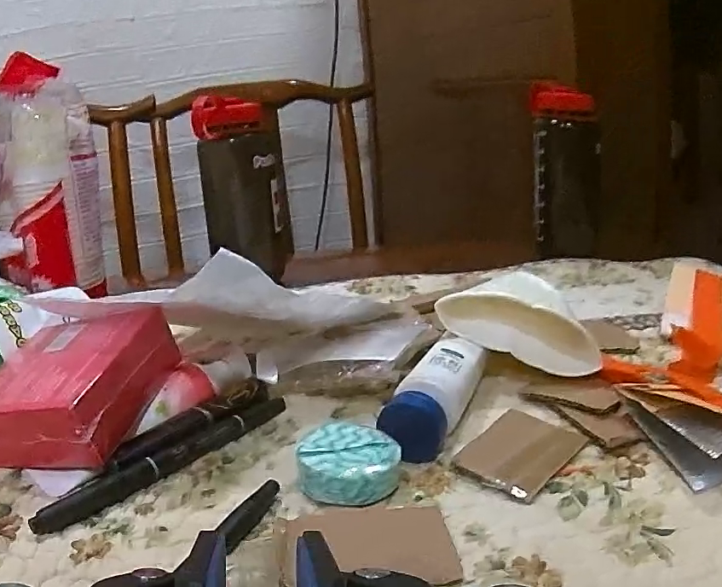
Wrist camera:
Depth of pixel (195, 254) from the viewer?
1.465 metres, roughly.
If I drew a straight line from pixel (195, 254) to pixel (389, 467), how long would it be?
Somewhere around 1.284 metres.
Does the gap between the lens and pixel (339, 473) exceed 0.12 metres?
Yes
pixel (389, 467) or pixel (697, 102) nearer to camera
I'd say pixel (389, 467).
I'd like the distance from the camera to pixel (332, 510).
Looks like 0.249 metres.
